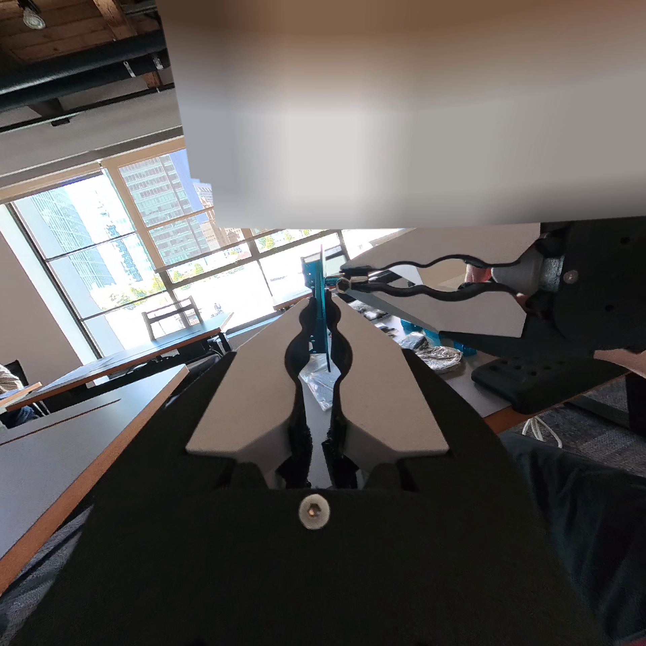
Tell me the distance from the viewpoint to the blue disc at (x=316, y=293).
13cm

Tell me the distance from the viewpoint to the tables at (x=105, y=437).
57cm

Tell me the distance from the viewpoint to the point at (x=7, y=2).
204cm

Tell me the distance from the viewpoint to the point at (x=524, y=303).
15cm

Tell me the distance from the viewpoint to the point at (x=68, y=63).
217cm

Tell me the distance from the viewpoint to the point at (x=34, y=173).
290cm

Distance between the point at (x=68, y=63) and the blue disc at (x=316, y=293) please
353cm

please estimate depth for the point at (x=326, y=429)
43cm

